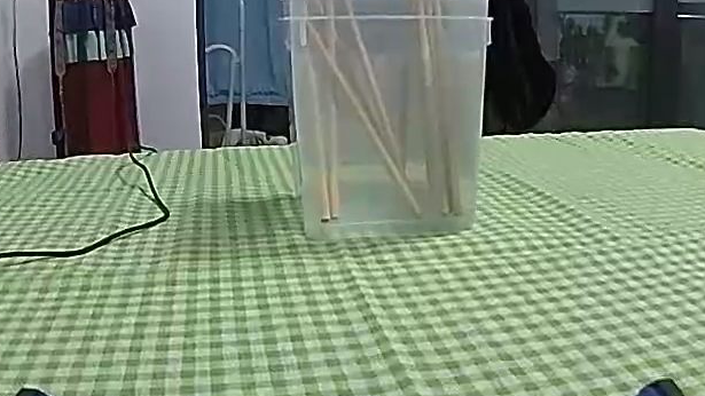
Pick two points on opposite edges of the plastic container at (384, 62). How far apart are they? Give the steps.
Physical size ≈ 13.5 cm
Edges: (294, 112), (482, 112)
Apparent size = 482 - 294 = 188 px
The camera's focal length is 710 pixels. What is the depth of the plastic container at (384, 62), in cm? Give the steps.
Distance from the camera = focal length * physical size / apparent size = 710 * 13.5 / 188 = 51.0 cm
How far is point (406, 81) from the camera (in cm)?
48.2
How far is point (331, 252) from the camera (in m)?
0.477
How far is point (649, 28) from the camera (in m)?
2.459
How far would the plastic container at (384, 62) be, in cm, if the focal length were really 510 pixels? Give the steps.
Distance from the camera = focal length * physical size / apparent size = 510 * 13.5 / 188 = 36.6 cm
